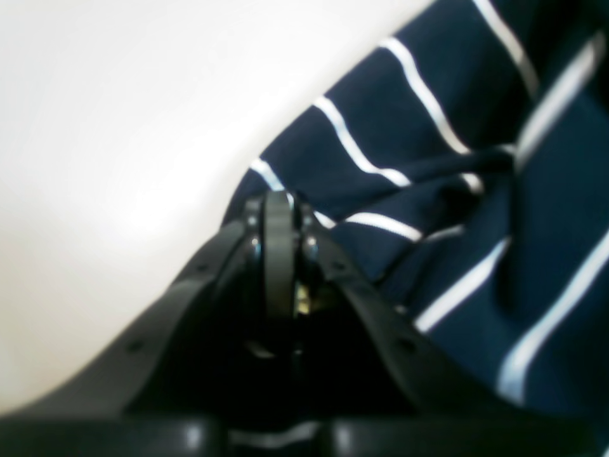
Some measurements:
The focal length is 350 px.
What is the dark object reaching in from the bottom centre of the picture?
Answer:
It looks like the robot's or hand-held device's gripper.
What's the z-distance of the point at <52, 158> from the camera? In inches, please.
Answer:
4.7
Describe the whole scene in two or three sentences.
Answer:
A dark navy fabric with white stripes lies in loose folds on a plain, pale surface. The dark shape of a gripper reaches in from the bottom of the view. Parts of the picture are blurry, especially near the edges.
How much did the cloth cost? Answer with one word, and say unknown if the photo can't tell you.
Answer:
Unknown
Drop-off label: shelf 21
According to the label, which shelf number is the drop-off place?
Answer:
The drop-off place is shelf 21.
